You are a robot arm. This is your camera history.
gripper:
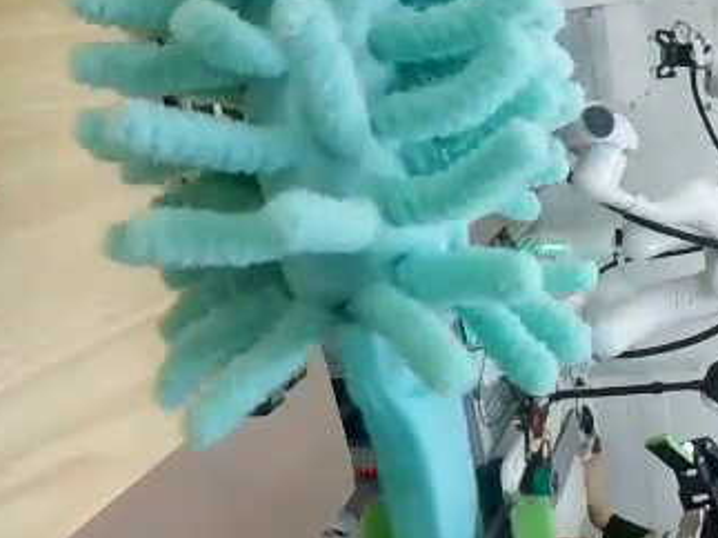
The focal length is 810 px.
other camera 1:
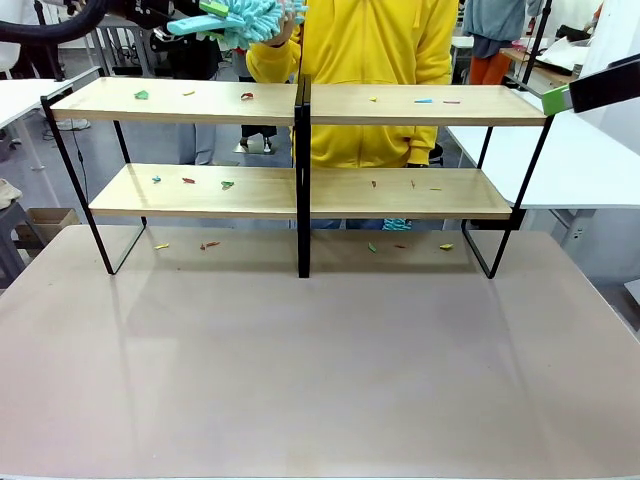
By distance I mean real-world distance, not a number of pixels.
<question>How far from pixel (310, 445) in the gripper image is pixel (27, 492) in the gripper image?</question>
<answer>approximately 0.79 m</answer>
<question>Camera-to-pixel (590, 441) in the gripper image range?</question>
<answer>approximately 2.84 m</answer>
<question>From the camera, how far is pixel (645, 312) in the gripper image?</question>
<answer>approximately 1.71 m</answer>
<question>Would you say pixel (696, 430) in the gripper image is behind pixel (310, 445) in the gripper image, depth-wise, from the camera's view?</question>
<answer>yes</answer>
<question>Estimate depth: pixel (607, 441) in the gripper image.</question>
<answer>approximately 3.31 m</answer>
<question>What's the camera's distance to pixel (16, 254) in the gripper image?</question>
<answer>approximately 0.21 m</answer>
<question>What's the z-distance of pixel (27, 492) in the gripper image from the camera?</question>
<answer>approximately 0.20 m</answer>
